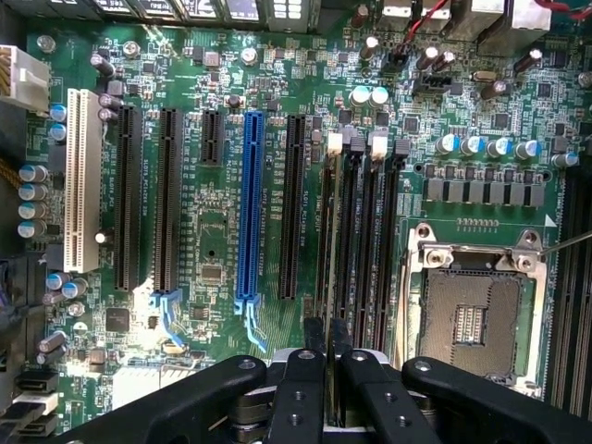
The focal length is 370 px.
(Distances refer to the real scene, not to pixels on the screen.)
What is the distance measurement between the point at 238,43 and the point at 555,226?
186mm

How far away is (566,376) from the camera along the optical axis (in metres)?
0.19

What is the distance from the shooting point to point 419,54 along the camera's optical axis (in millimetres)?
179

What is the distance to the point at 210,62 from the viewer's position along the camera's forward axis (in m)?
0.18

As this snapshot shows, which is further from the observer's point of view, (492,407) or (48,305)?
(48,305)

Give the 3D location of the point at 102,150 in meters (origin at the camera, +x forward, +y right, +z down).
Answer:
(0.179, -0.095, -0.038)

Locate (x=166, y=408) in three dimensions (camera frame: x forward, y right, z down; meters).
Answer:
(0.081, -0.029, 0.041)

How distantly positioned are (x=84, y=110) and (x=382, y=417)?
17.0 centimetres

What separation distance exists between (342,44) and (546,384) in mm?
205

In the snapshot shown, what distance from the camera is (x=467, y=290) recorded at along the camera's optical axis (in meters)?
0.18

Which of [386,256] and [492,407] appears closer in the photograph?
[492,407]

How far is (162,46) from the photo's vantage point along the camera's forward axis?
17.7 centimetres

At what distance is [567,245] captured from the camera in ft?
0.60

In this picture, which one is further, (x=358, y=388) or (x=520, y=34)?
(x=520, y=34)

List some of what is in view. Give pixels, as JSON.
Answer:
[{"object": "thin ram", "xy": [331, 302]}]

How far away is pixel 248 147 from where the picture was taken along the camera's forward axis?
0.17 m

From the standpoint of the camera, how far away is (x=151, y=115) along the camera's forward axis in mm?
179

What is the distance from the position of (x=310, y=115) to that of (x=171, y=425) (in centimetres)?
14.6
